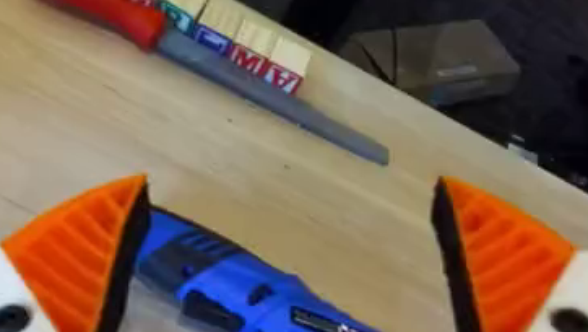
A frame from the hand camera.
### distance camera the screwdriver at column 272, row 308
1: 1.3 m
2: 0.2 m
3: 0.3 m
4: 0.6 m
3

### nearer the camera? the surface at column 99, row 38 or the surface at column 531, row 147
1: the surface at column 531, row 147
2: the surface at column 99, row 38
2

### Based on this photo, what's the distance between the surface at column 437, row 18 and the screwdriver at column 272, row 308?
1: 1.3 m
2: 2.1 m
3: 0.9 m
2

### Is the surface at column 254, row 272 nearer the camera than the surface at column 580, row 140, or is it the reverse?
1: the surface at column 580, row 140
2: the surface at column 254, row 272
2

### Does the gap between the lens and the surface at column 580, row 210 exceed 0.8 m?
1: Yes
2: No
2

### depth of the surface at column 437, row 18
1: 9.4 m
2: 4.6 m
3: 2.3 m
3

